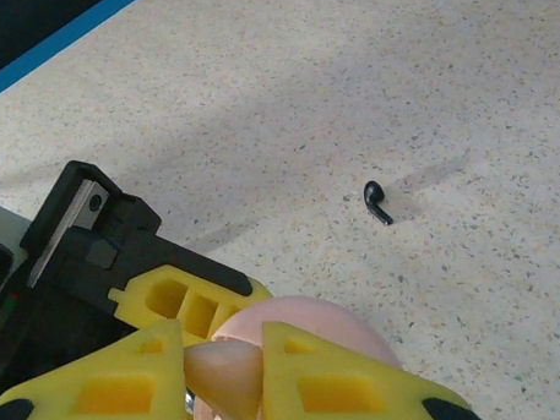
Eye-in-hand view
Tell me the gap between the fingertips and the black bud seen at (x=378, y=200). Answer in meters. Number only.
0.264

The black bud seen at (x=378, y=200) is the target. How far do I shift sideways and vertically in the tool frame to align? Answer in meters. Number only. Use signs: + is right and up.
(0.109, -0.093)

